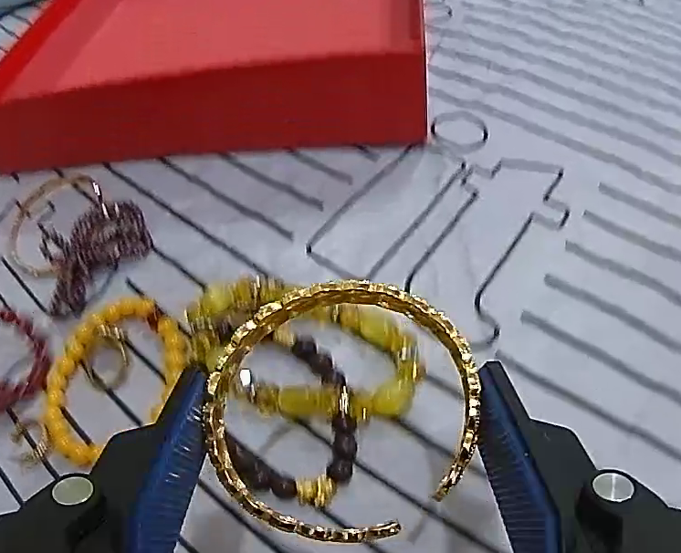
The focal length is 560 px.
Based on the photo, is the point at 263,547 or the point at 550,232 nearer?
the point at 263,547

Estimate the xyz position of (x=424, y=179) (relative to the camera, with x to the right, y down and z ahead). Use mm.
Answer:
(36, -41, 234)

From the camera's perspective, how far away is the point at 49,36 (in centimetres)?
31.1

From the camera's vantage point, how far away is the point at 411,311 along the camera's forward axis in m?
0.13

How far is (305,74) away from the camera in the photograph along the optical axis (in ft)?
0.71

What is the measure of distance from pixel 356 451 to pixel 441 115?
163 millimetres

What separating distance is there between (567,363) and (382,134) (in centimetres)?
12.5

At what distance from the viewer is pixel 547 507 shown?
0.07 meters

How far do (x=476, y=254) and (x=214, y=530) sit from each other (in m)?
0.14

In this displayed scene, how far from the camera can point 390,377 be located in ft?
0.61

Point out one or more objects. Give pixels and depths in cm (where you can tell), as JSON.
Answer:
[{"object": "orange bead bracelet", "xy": [109, 375]}, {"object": "empty red tray", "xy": [195, 119], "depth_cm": 24.0}, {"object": "gold open bangle", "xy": [341, 412]}, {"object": "grey striped bed sheet", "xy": [661, 311], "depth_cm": 18.2}]

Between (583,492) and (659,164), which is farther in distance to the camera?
(659,164)

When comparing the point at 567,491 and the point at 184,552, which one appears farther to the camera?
the point at 184,552

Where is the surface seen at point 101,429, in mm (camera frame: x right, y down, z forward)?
(-85, 56, 185)

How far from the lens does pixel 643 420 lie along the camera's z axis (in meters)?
0.16

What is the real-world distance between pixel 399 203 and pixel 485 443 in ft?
0.45

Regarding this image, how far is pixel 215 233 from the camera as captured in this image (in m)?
0.23

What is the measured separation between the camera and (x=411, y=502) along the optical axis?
0.16 metres
